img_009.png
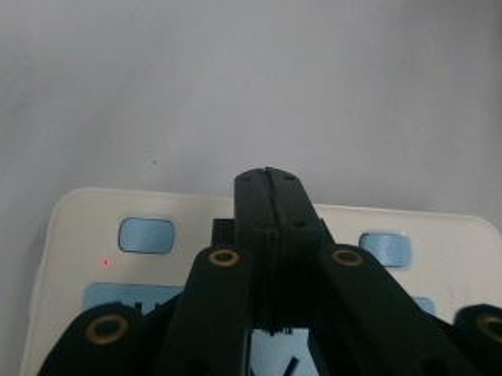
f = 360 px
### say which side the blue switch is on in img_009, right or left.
left

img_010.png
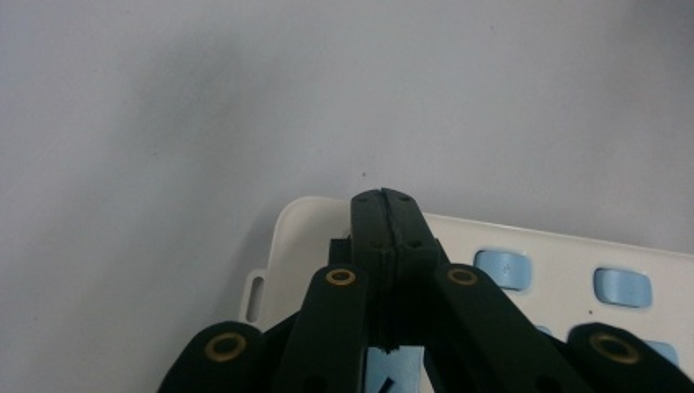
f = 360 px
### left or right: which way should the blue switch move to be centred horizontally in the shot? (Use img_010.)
left

